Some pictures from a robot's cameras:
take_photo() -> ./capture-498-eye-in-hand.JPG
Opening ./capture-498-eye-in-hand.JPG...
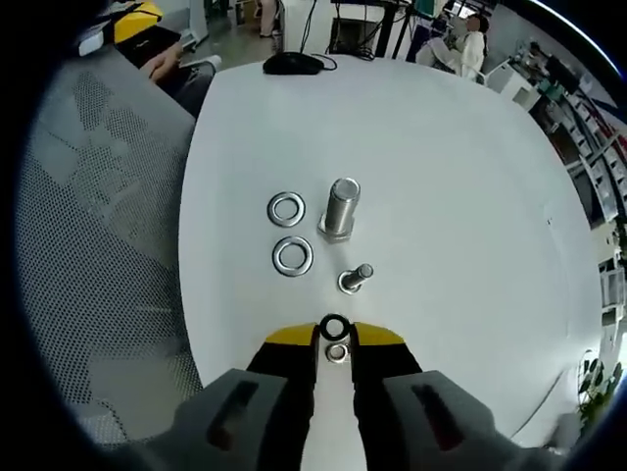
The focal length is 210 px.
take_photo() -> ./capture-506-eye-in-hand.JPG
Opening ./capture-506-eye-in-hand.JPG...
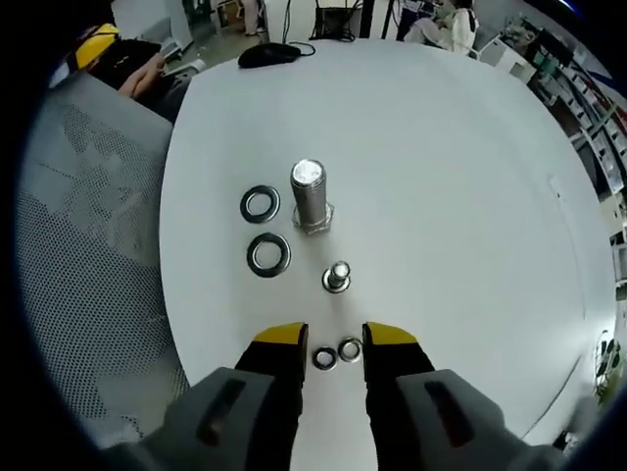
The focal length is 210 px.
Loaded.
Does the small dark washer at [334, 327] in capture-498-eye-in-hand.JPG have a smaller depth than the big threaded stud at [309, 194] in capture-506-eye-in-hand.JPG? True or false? false
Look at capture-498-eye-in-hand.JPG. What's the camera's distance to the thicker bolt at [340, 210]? about 13.9 cm
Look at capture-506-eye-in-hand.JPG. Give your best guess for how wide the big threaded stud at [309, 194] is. about 1.8 cm
